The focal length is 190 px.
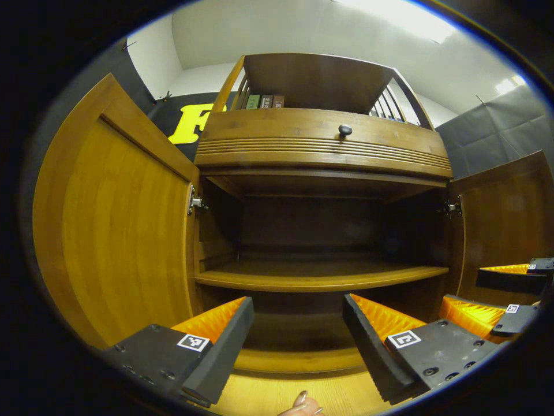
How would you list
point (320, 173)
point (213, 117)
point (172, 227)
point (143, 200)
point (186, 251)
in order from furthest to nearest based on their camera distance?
point (213, 117) > point (320, 173) > point (186, 251) > point (172, 227) > point (143, 200)

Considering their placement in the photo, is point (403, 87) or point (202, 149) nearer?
point (202, 149)

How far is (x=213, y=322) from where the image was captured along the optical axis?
0.099 metres

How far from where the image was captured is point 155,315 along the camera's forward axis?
0.536 ft

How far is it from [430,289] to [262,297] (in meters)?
0.605

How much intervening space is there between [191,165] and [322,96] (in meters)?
0.692

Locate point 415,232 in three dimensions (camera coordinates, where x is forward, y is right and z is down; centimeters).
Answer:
(43.1, 40.7, 8.2)

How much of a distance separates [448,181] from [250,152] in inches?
17.23

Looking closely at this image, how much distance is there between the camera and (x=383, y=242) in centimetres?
62.4

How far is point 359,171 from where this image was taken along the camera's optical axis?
30.6cm

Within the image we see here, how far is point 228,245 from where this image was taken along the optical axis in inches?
20.61

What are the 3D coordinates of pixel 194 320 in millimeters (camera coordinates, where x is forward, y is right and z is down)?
(95, -59, 87)

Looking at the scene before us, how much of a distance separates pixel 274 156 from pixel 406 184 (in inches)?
10.92

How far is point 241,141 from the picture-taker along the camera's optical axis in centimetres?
32.5

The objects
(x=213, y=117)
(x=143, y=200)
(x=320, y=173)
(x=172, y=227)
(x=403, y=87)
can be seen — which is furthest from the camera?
(x=403, y=87)

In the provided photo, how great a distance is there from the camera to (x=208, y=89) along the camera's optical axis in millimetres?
950

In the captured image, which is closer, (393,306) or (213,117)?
(213,117)

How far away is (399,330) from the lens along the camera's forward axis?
0.067 metres

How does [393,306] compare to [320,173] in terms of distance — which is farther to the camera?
[393,306]

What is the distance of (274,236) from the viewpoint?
68.0cm

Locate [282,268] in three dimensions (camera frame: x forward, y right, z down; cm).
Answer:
(47.1, 1.3, 18.6)

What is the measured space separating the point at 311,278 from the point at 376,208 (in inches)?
17.36

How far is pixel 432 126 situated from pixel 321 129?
1.147 ft
